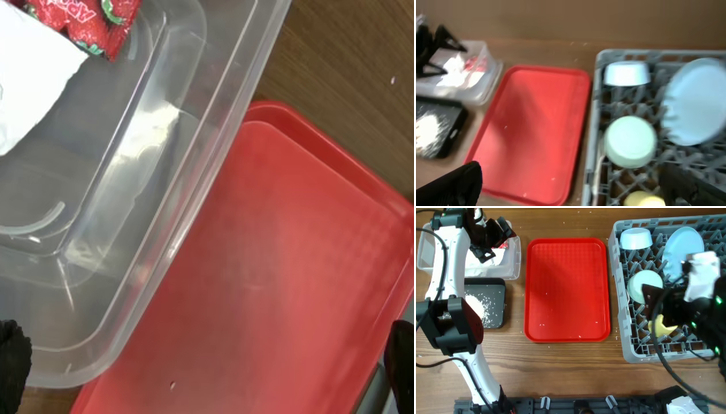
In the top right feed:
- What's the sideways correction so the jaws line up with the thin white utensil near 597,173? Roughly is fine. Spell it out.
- Right: six centimetres
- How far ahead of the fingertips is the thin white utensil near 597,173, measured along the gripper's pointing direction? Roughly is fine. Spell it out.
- Twenty-three centimetres
